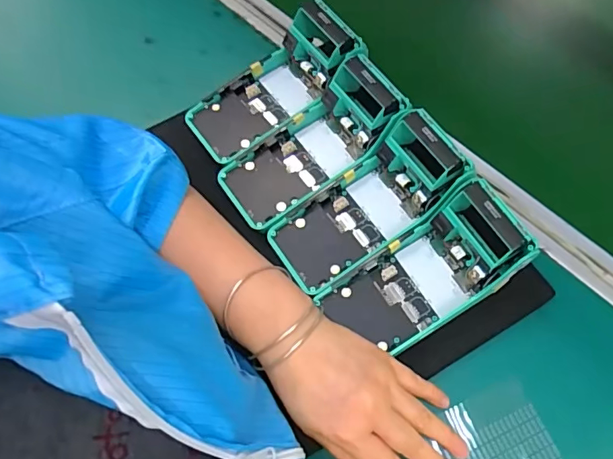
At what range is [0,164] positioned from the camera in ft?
0.84

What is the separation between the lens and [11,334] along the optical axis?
0.20 meters

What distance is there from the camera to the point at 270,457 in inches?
11.41

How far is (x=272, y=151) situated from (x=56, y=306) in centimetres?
30.4

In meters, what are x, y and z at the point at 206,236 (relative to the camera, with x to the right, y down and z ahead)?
(-0.073, 0.006, 0.382)

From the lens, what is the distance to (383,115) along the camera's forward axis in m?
0.43

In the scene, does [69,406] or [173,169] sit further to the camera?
[173,169]

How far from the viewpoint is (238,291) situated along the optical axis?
0.36 metres

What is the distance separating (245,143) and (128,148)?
0.12 m

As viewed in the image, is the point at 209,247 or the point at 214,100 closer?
the point at 209,247

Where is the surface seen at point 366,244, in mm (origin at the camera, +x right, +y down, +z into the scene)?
(54, 13, 421)

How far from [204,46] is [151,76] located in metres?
0.07

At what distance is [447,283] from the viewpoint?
15.60 inches

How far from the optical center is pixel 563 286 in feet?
1.31

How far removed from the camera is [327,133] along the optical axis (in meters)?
0.48

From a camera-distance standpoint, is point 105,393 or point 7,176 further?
point 7,176

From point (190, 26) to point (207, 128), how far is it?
0.19m

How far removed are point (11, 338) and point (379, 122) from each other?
32.3 centimetres

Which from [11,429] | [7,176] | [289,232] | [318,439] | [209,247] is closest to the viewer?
[11,429]

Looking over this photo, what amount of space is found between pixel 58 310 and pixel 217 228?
199 millimetres

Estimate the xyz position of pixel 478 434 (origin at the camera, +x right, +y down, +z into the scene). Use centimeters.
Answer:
(13.8, 16.5, 36.6)

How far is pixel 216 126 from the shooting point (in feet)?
1.59

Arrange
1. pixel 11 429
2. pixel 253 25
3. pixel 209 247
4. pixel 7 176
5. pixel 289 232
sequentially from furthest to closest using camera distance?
pixel 253 25
pixel 289 232
pixel 209 247
pixel 7 176
pixel 11 429
